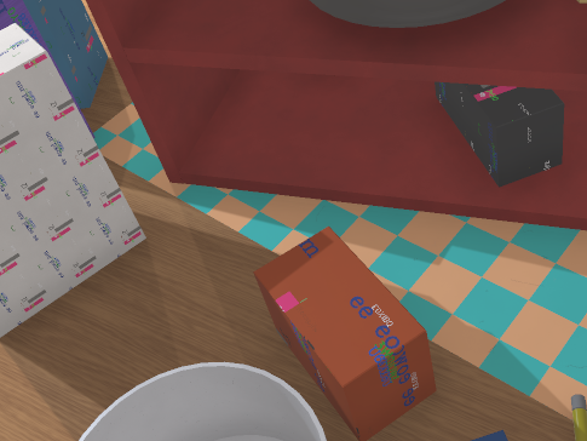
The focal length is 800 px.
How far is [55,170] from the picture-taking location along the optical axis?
0.662m

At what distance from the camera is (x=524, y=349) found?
0.597 m

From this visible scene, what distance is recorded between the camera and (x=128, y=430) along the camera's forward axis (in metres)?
0.549

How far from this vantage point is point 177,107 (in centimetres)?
77.1

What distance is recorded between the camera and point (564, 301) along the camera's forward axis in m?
0.617

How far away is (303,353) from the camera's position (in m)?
0.592

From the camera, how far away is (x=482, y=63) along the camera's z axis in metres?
0.570

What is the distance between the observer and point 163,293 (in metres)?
0.711

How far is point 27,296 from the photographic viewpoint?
71.1 centimetres

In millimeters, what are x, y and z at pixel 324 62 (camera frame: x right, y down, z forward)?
(24, -121, 615)

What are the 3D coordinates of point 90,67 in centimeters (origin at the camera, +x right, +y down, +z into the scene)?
(-23.1, -17.4, 92.6)
